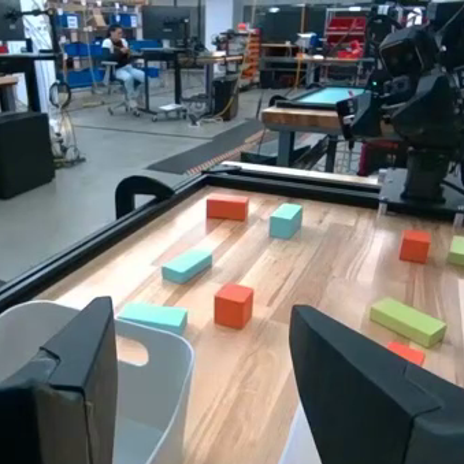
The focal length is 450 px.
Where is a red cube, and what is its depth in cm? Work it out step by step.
Pixel: (233, 304)
Edge pixels: (231, 327), (235, 283)
Size in pixels = √((235 − 231)² + (327 − 283)²) = 44 px
Real size ≈ 4.2 cm
Depth = focal length × real size / size in pixels = 450 × 4.2 / 44 = 43.0 cm
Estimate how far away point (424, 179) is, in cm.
67.6
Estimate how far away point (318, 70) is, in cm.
459.3
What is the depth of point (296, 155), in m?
1.914
